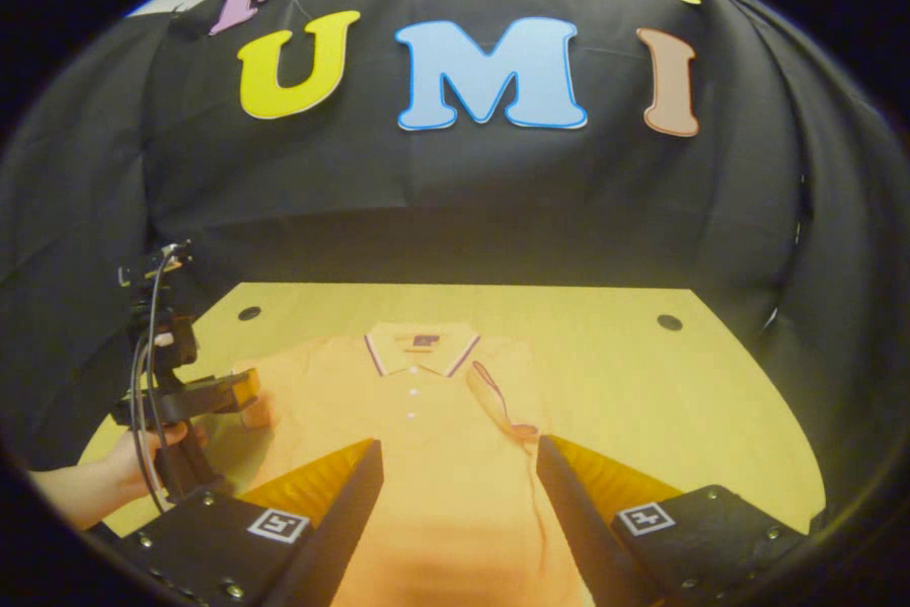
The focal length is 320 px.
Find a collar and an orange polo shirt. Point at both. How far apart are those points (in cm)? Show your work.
Collar: pixel (451, 337), depth ≈ 50.3 cm
Orange polo shirt: pixel (456, 476), depth ≈ 28.7 cm
Gap in the image plane ≈ 13.9 cm
Depth gap = 50.3 - 28.7 = 21.6 cm
Straight-line distance = √(gap in the image plane² + depth gap²) = √(13.9² + 21.6²) = 25.7 cm
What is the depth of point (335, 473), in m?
0.109
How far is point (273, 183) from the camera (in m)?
0.579
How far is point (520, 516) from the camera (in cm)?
24.1
